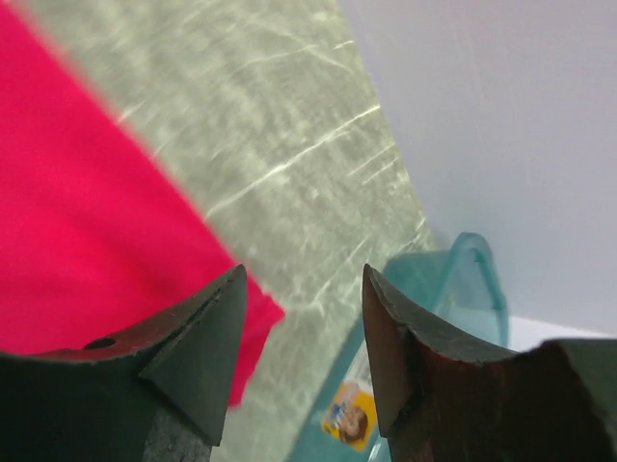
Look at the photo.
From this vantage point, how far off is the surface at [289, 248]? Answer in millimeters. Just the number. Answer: 304
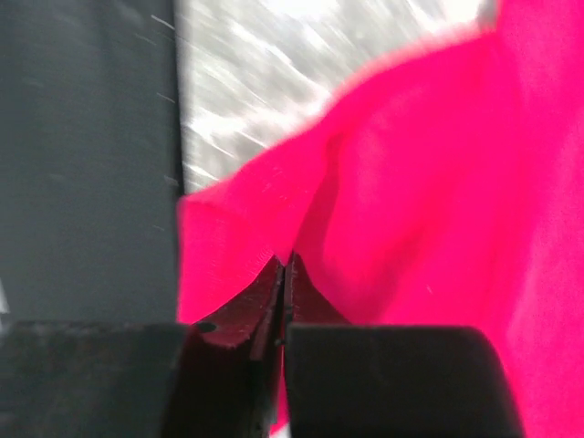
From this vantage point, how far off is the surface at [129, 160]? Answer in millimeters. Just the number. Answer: 164
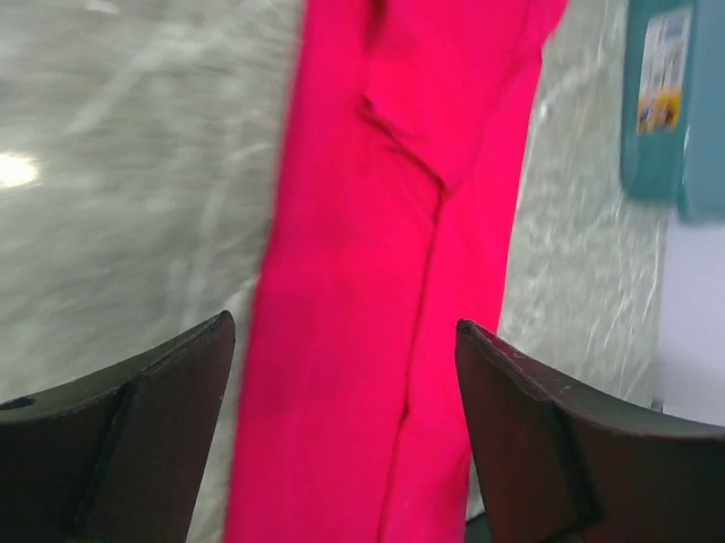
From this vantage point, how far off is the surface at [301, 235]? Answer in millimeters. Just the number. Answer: 311
